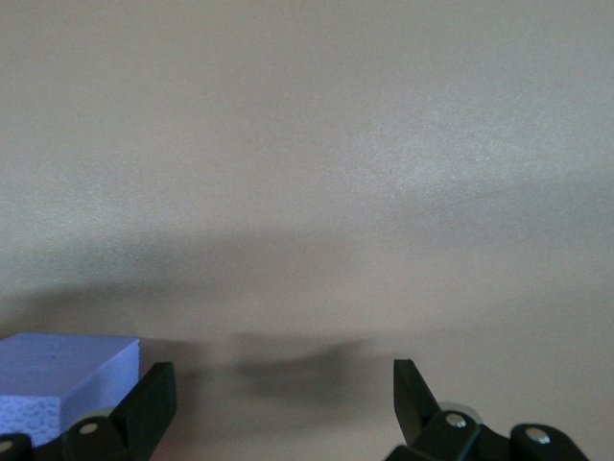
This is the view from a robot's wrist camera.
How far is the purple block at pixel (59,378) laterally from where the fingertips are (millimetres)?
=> Left by 82 mm.
